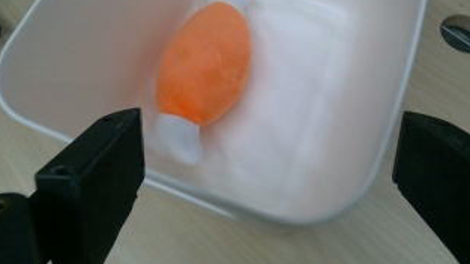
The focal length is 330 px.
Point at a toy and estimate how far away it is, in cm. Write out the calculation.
Position in the image: (204, 69)
Endpoints: (162, 56), (242, 86)
Apparent size = √((242 - 162)² + (86 - 56)²) = 85 px
Real size ≈ 7.3 cm
Depth = focal length · real size / apparent size = 330 · 7.3 / 85 = 28.3 cm
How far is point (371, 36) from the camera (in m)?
0.290
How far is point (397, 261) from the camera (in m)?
0.244
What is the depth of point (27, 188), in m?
0.281
